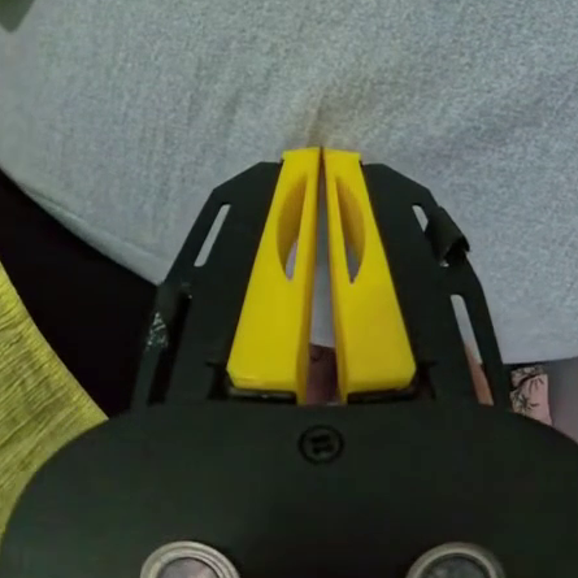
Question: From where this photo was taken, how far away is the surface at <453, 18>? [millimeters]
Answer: 111 mm.

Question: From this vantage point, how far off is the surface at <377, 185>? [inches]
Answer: 3.9 in.

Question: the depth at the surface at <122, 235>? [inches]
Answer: 9.7 in.

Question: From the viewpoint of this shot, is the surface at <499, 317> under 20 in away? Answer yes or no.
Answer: Yes.

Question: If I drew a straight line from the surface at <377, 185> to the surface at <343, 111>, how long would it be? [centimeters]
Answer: 7.4 cm.

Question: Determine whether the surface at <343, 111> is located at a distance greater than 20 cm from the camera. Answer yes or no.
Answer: No.

